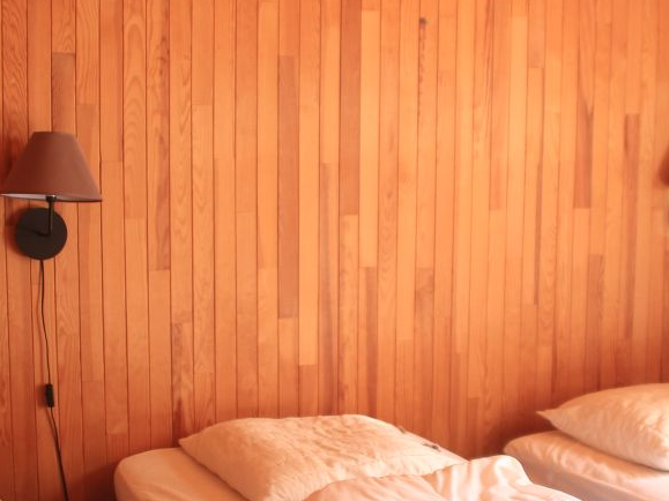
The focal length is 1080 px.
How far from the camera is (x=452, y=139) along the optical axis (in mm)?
3529

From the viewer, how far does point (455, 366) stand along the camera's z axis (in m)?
3.57

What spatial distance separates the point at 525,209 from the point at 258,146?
0.97 meters

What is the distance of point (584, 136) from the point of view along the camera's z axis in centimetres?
375

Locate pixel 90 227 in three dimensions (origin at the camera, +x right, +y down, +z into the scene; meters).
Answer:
(-0.68, -0.06, 3.02)

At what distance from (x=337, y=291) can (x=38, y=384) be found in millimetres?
955

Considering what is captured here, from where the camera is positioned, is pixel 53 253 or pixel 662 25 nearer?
pixel 53 253

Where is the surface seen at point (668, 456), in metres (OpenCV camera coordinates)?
(0.96, 0.59, 3.10)

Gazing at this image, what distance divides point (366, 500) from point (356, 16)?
1.61m

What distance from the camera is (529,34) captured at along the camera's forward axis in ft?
12.0

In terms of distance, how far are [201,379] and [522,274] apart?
46.1 inches

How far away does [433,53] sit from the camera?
3492mm

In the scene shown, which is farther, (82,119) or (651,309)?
(651,309)

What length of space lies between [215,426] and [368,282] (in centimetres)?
70

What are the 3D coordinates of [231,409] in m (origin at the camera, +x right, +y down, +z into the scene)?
(-0.31, 0.48, 3.25)

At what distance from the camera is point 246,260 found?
324 cm

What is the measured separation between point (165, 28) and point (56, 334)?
0.92 m

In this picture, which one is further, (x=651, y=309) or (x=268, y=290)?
(x=651, y=309)

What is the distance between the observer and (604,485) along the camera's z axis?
3089 millimetres

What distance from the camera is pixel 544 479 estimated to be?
3.32m

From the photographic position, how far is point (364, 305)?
3418 millimetres
